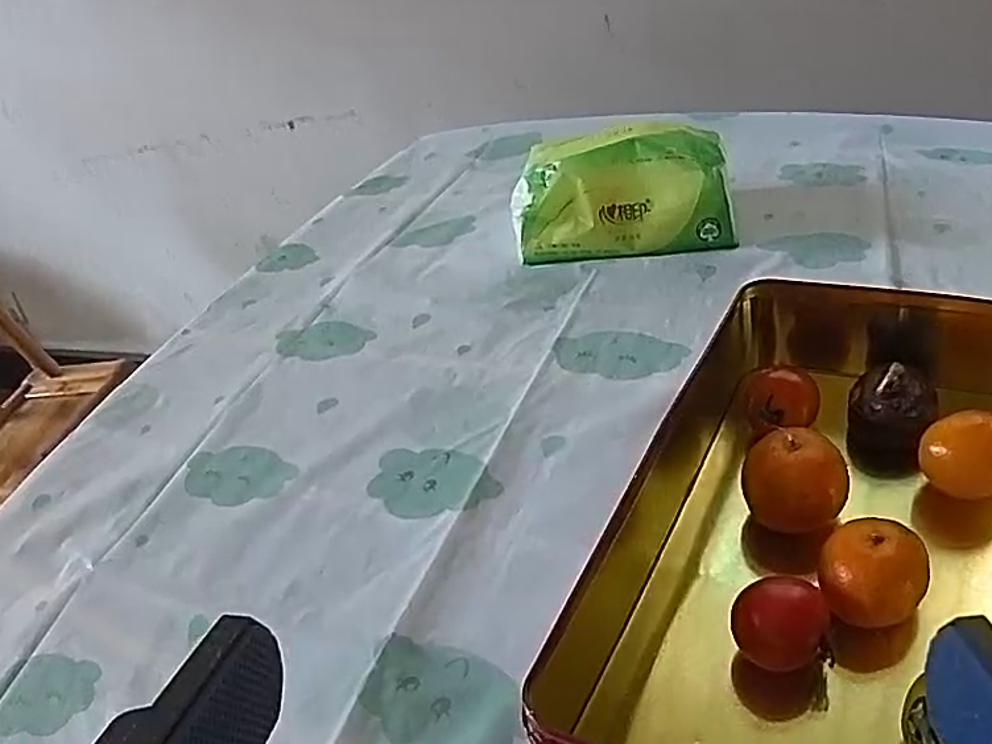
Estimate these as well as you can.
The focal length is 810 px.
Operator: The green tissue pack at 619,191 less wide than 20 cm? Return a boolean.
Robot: true
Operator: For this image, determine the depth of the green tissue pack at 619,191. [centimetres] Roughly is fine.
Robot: 48 cm.
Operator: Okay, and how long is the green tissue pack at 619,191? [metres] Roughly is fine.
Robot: close to 0.13 m
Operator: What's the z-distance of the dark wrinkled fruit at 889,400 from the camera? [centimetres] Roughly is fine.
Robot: 32 cm.
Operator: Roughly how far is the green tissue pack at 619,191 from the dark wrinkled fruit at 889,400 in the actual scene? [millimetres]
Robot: About 234 mm apart.
